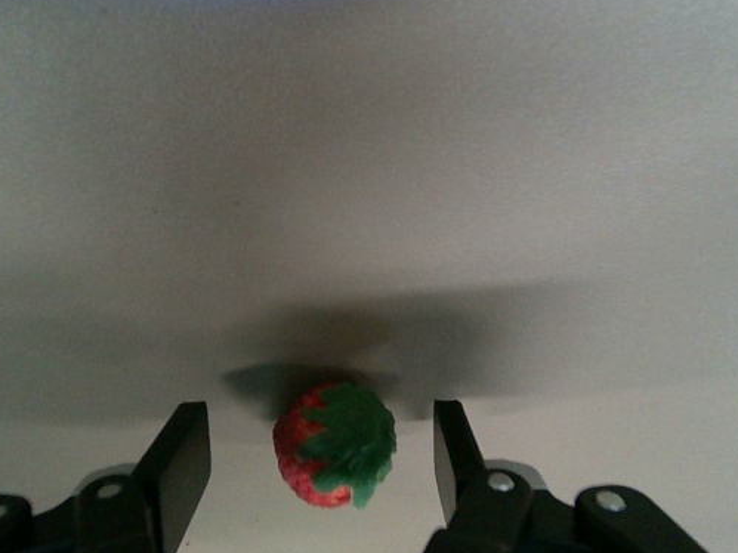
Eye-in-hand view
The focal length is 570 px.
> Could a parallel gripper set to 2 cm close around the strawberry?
no
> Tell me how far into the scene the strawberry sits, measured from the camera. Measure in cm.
14.6 cm
